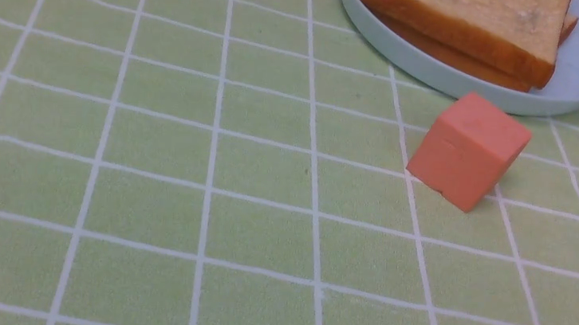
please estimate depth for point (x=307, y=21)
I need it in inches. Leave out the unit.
16.3

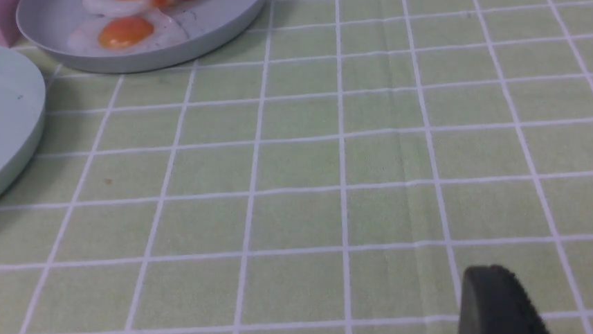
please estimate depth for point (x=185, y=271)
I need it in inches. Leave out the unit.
11.6

